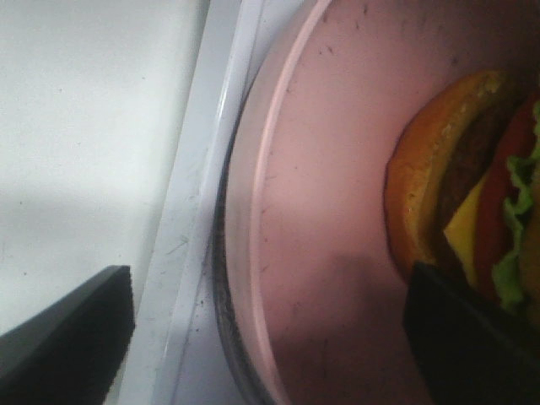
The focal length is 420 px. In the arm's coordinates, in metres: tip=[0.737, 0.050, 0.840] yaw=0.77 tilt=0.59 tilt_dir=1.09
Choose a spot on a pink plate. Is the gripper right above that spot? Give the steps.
Pink plate: pixel (353, 67)
Spot straight below the gripper: (253, 284)
Gap right in the image ≈ 0.070 m
Gap up in the image ≈ 0.070 m
Image right, in the arm's axes = (cos(yaw), sin(yaw)) = (cos(0.77), sin(0.77)) = (0.718, 0.696)
Image up, in the arm's axes = (-sin(yaw), cos(yaw)) = (-0.696, 0.718)
Move = gap right · image right + gap up · image up = 0.070 · (0.718, 0.696) + 0.070 · (-0.696, 0.718) = (0.002, 0.099) m
New position = tip + move = (0.737, 0.050) + (0.002, 0.099) = (0.739, 0.149) m
Length of the move = √(0.002² + 0.099²) = 0.099 m
Lined up (within 0.02 m)? 0.099 ≥ 0.02, so no
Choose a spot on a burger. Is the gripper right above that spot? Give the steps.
Burger: pixel (461, 187)
Spot straight below the gripper: (253, 284)
Gap right in the image ≈ 0.106 m
Gap up in the image ≈ 0.019 m
Image right, in the arm's axes = (cos(yaw), sin(yaw)) = (cos(0.77), sin(0.77)) = (0.718, 0.696)
Image up, in the arm's axes = (-sin(yaw), cos(yaw)) = (-0.696, 0.718)
Move = gap right · image right + gap up · image up = 0.106 · (0.718, 0.696) + 0.019 · (-0.696, 0.718) = (0.063, 0.087) m
New position = tip + move = (0.737, 0.050) + (0.063, 0.087) = (0.800, 0.137) m
Length of the move = √(0.063² + 0.087²) = 0.107 m
Lined up (within 0.02 m)? 0.107 ≥ 0.02, so no
